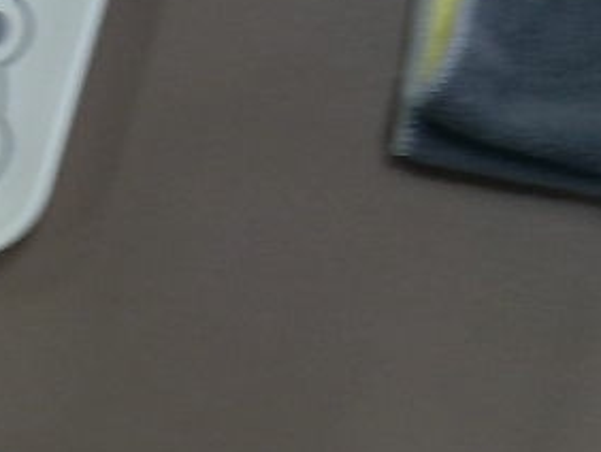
Question: How much distance separates the camera from the surface at (26, 284)? Measure in inches. A rough figure will do.
Answer: 14

Question: distance camera the surface at (518, 160)
Measure in inches. A rough figure will do.
Answer: 14

Question: How far back from the lens is the surface at (195, 297)? Measure in inches. A rough figure will do.
Answer: 14

Question: Check whether the distance from the camera to the surface at (546, 67) is below 10 inches.
Answer: Nope.

Question: Please report the distance between the lens and the surface at (71, 30). Measure in inches. A rough figure will do.
Answer: 15

Question: What is the distance between the surface at (71, 30) and the surface at (26, 284), measured point to point? Measure in inches. A rough figure will do.
Answer: 4

Question: Please compute the straight-line distance between the surface at (518, 160) and the surface at (595, 293). Measure in inches. A rough figure will do.
Answer: 2

